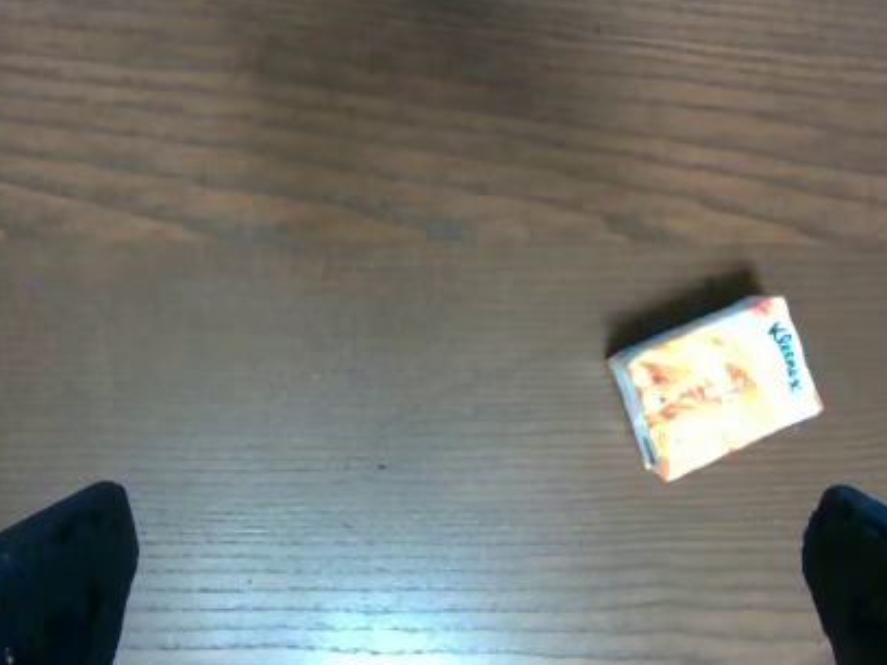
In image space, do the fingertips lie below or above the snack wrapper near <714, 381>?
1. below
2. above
1. below
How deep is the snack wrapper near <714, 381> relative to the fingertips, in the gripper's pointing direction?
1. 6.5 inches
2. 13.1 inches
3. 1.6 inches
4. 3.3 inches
1. 6.5 inches
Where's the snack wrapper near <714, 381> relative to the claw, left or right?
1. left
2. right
2. right
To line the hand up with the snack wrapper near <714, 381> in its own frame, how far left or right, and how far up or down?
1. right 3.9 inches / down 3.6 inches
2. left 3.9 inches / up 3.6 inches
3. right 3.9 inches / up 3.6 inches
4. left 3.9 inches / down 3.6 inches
1. right 3.9 inches / down 3.6 inches
